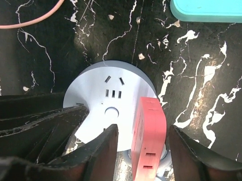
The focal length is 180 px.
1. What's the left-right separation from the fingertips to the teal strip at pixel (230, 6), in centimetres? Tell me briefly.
Roughly 7.1 cm right for the teal strip at pixel (230, 6).
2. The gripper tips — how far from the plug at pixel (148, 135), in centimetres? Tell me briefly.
About 2.5 cm from the plug at pixel (148, 135).
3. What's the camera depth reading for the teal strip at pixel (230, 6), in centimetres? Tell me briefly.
I'd say 14.2 cm.
